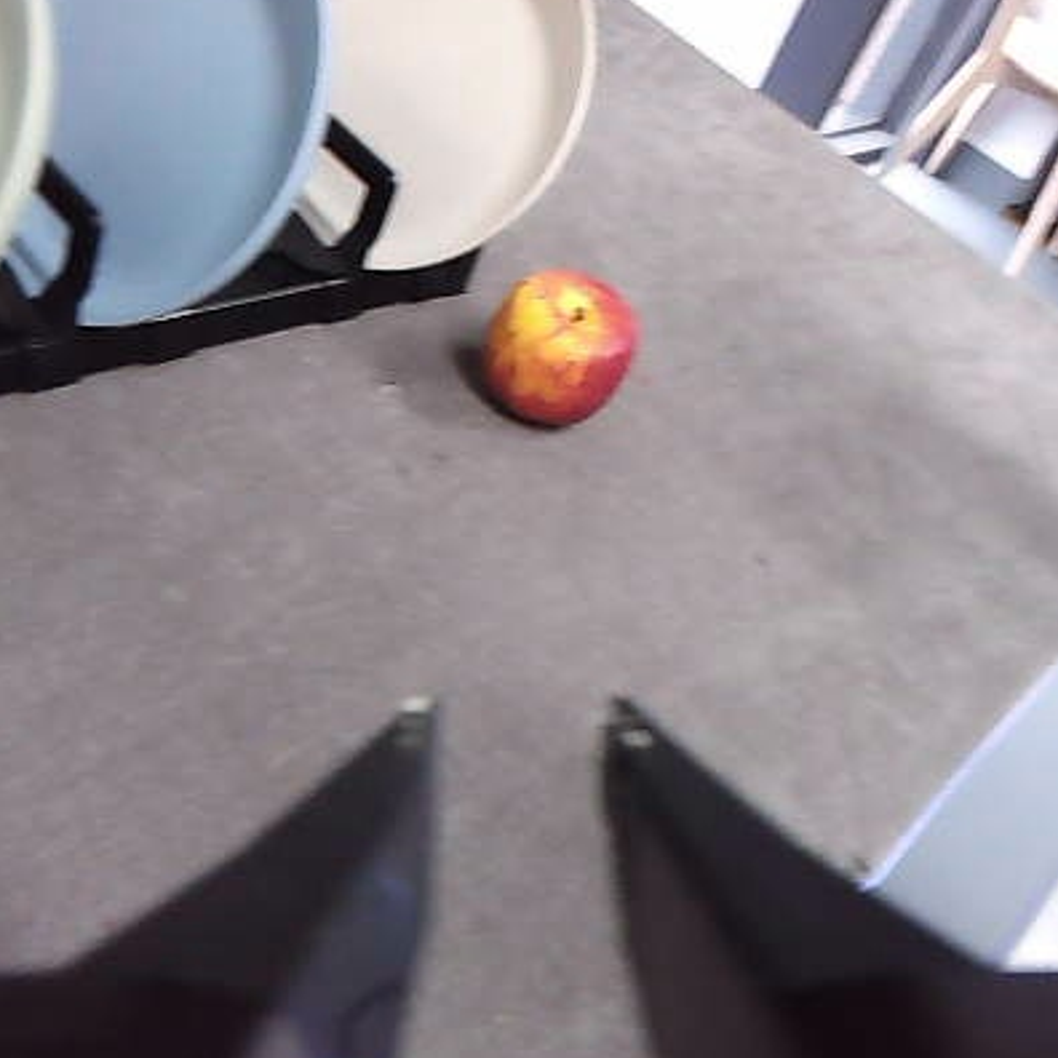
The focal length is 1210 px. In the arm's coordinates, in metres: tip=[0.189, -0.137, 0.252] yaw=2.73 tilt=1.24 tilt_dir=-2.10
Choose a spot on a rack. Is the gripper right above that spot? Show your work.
Rack: at (17, 340)
Spot straight below the gripper: below the image
Gap right in the image ≈ -0.136 m
Gap up in the image ≈ 0.319 m
Image right, in the arm's axes = (cos(yaw), sin(yaw)) = (cos(2.73), sin(2.73)) = (-0.916, 0.400)
Image up, in the arm's axes = (-sin(yaw), cos(yaw)) = (-0.400, -0.916)
Move = gap right × image right + gap up × image up = -0.136 × (-0.916, 0.400) + 0.319 × (-0.400, -0.916) = (-0.003, -0.347) m
Goal = tip + move = (0.189, -0.137) + (-0.003, -0.347) = (0.186, -0.484) m
Distance to move = √((-0.003)² + (-0.347)²) = 0.347 m
Lined up (within 0.02 m)? 0.347 ≥ 0.02, so no
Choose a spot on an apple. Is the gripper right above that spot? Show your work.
Apple: at (565, 335)
Spot straight below the gripper: below the image
Gap right in the image ≈ 0.085 m
Gap up in the image ≈ 0.393 m
Image right, in the arm's axes = (cos(yaw), sin(yaw)) = (cos(2.73), sin(2.73)) = (-0.916, 0.400)
Image up, in the arm's axes = (-sin(yaw), cos(yaw)) = (-0.400, -0.916)
Move = gap right × image right + gap up × image up = 0.085 × (-0.916, 0.400) + 0.393 × (-0.400, -0.916) = (-0.235, -0.326) m
Goal = tip + move = (0.189, -0.137) + (-0.235, -0.326) = (-0.046, -0.463) m
Distance to move = √((-0.235)² + (-0.326)²) = 0.402 m
Lined up (within 0.02 m)? 0.402 ≥ 0.02, so no
